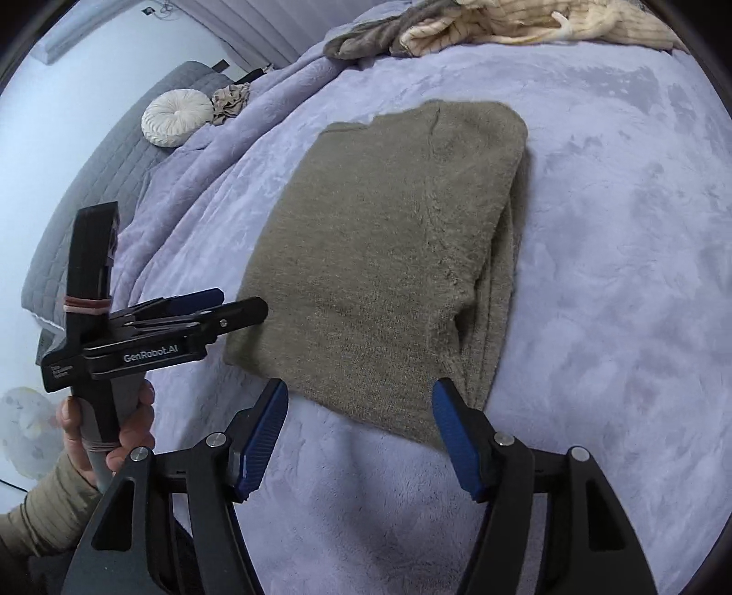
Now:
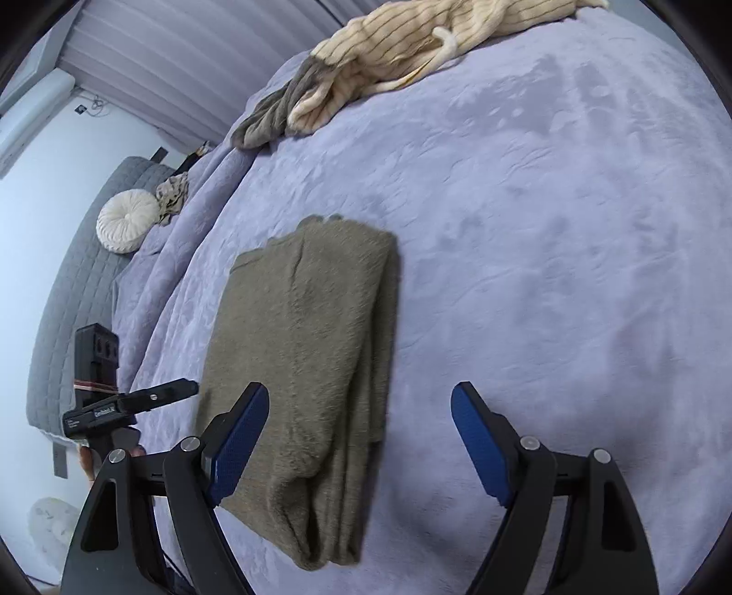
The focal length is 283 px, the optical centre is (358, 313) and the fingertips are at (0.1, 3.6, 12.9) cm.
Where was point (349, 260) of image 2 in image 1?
[498, 127]
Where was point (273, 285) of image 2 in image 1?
[394, 142]
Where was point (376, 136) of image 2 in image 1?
[501, 66]
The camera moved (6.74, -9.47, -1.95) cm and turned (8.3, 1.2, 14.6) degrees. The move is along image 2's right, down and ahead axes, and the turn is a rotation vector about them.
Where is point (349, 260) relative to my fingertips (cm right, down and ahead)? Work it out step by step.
Match in image 1: (498, 127)
Lens distortion: too large to triangulate
Depth by eye ≈ 19.6 cm
Right of the camera = (x - centre x) · depth / focal length = (349 - 358) · 19.6 / 283 = -0.6 cm
Down from the camera = (y - centre y) · depth / focal length = (260 - 313) · 19.6 / 283 = -3.7 cm
From the fingertips = (right, down, depth) - fingertips = (-0.6, -3.7, 19.6) - (0.1, 3.6, 12.9) = (-0.7, -7.3, 6.7) cm
Between the fingers? no
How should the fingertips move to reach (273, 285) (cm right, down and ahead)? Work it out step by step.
Match in image 1: (394, 142)
Lens distortion: too large to triangulate
Depth by eye ≈ 24.0 cm
Right of the camera ≈ -7.4 cm
Down from the camera ≈ -2.4 cm
From the fingertips = (right, down, depth) - fingertips = (-7.4, -2.4, 24.0) - (0.1, 3.6, 12.9) = (-7.5, -6.0, 11.1) cm
Between the fingers? no
